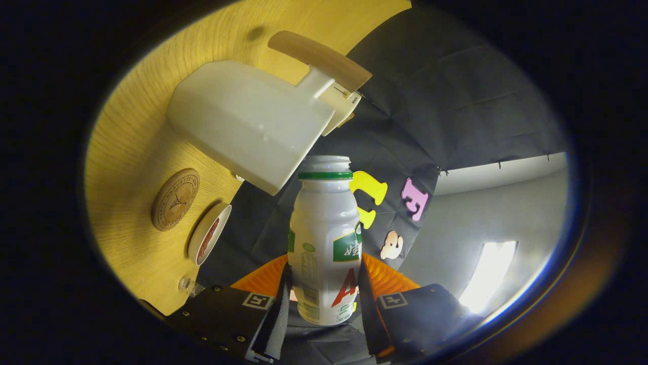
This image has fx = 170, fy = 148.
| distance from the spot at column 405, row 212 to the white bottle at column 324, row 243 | 54 in |
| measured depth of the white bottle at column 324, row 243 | 4 in |
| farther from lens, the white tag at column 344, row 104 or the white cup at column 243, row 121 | the white tag |
